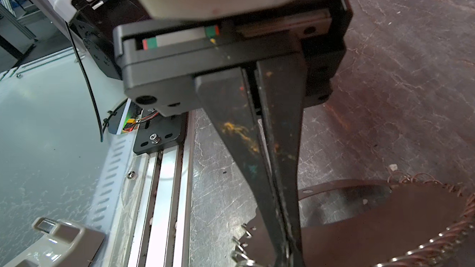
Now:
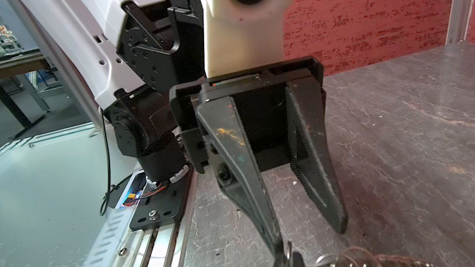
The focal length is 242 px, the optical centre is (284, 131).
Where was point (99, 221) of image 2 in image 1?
[103, 147]
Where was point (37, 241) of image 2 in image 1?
[49, 169]
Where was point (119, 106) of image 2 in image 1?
[83, 20]
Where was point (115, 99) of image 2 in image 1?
[75, 10]
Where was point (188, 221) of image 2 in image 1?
[191, 142]
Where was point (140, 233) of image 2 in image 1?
[145, 156]
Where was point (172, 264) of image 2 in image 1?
[181, 183]
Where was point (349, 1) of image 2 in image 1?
out of view
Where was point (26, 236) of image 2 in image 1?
[37, 165]
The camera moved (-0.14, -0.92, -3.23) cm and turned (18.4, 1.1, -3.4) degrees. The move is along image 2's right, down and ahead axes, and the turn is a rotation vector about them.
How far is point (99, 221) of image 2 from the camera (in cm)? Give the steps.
In image 1: (103, 147)
Lens distortion: small, but non-square pixels can throw off triangulation
Estimated depth ~ 35.5 cm
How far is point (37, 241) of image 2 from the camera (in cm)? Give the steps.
In image 1: (49, 169)
Lens distortion: small, but non-square pixels can throw off triangulation
Estimated depth ~ 34.4 cm
